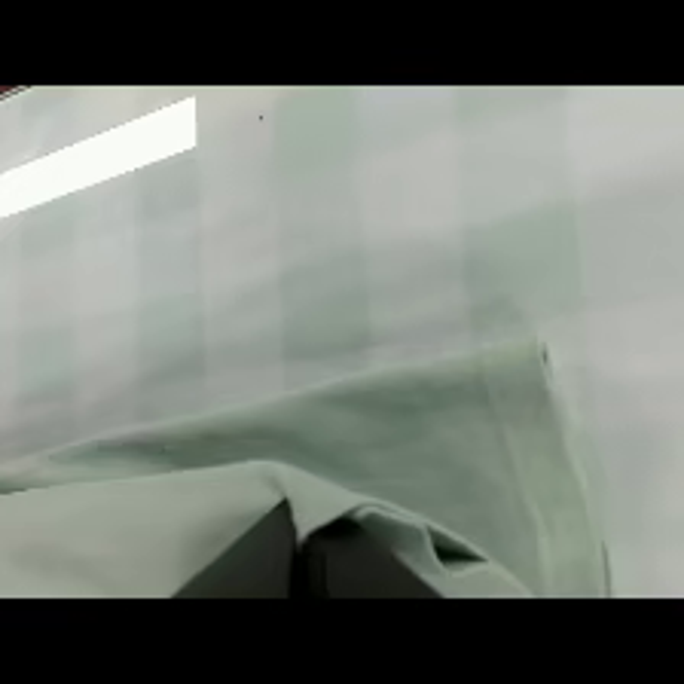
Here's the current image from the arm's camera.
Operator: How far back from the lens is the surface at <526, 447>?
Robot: The depth is 23.2 cm.
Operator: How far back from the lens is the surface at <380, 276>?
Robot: The depth is 27.0 cm.
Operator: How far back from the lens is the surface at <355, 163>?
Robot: The depth is 28.3 cm.
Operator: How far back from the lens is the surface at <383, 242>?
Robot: The depth is 27.3 cm.
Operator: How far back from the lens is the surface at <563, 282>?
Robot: The depth is 23.8 cm.
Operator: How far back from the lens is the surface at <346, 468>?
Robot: The depth is 25.7 cm.
